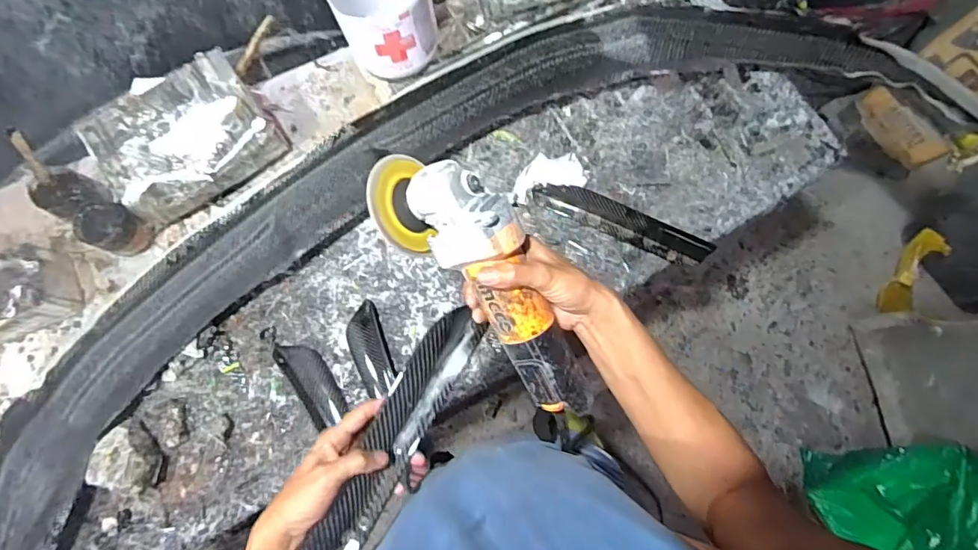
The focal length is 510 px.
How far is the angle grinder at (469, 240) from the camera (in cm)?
46.2
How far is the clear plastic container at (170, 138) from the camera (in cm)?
79.2
